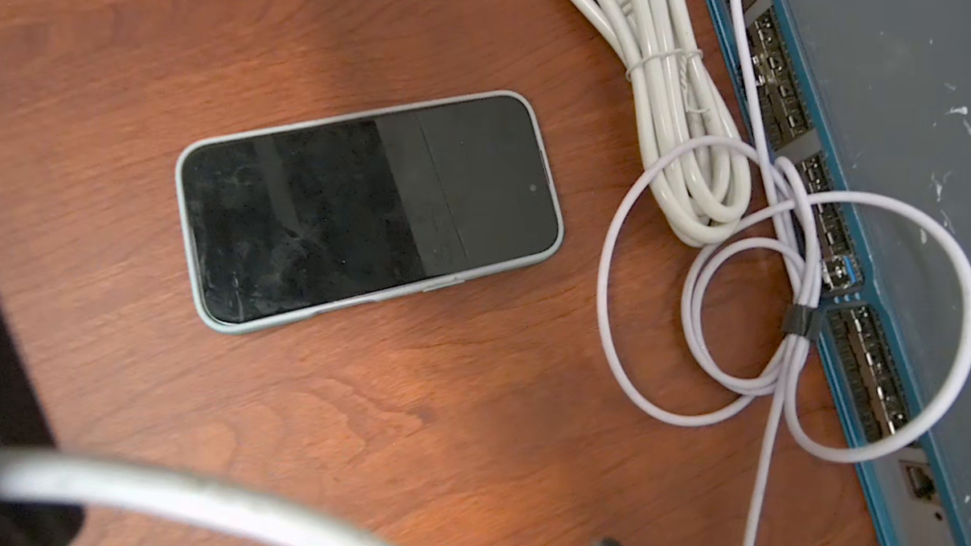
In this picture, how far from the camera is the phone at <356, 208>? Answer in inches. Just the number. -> 8.7
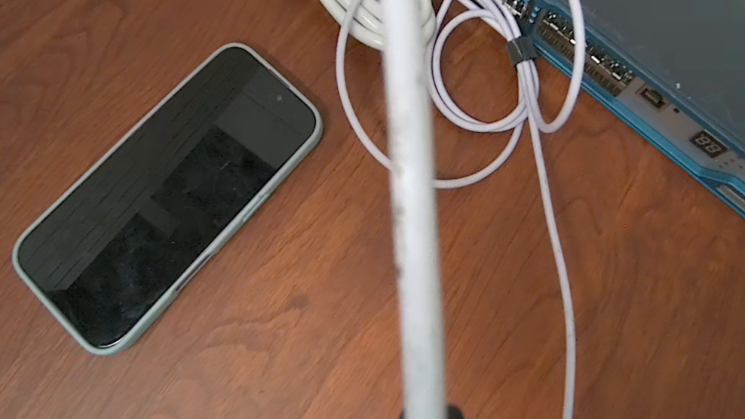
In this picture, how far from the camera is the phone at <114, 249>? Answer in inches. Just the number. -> 9.7
